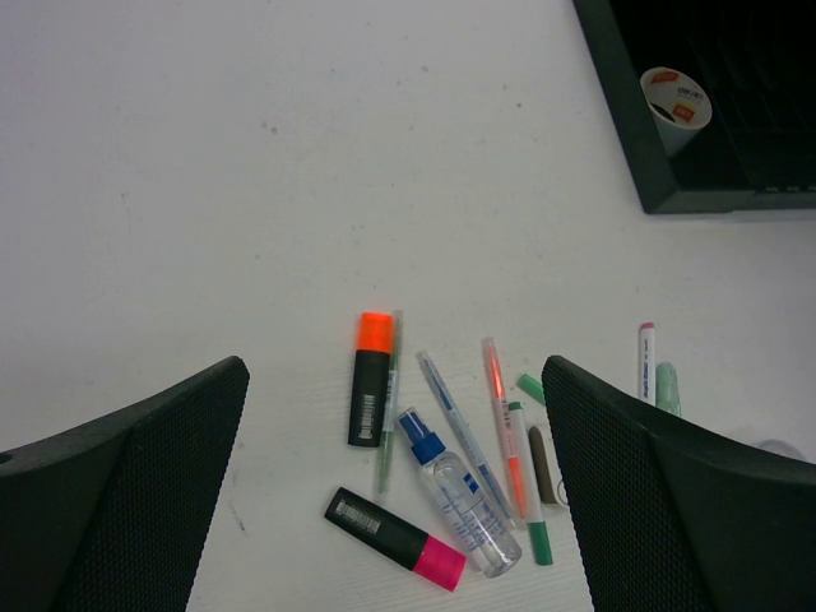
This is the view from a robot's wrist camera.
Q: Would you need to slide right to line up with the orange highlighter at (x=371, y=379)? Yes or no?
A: No.
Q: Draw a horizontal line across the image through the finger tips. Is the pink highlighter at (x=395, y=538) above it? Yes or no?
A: No.
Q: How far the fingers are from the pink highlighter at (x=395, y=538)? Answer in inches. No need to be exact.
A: 9
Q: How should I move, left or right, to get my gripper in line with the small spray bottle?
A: right
